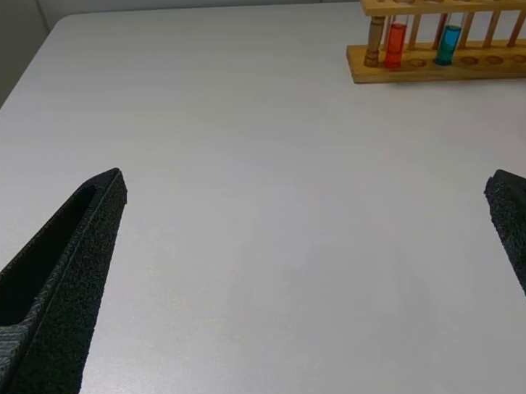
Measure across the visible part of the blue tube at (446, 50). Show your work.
Physical size ≈ 4.2 cm
Edge pixels: (442, 65), (454, 25)
Size in the image = √((454 − 442)² + (65 − 25)²) = 42 px
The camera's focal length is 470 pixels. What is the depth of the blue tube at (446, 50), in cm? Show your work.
Distance = focal length × physical size ÷ size in the image = 470 × 4.2 ÷ 42 = 47.0 cm
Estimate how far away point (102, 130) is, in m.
0.475
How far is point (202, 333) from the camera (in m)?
0.317
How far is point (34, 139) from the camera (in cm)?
47.0
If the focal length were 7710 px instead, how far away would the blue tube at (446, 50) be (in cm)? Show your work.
Distance = focal length × physical size ÷ size in the image = 7710 × 4.2 ÷ 42 = 771.0 cm
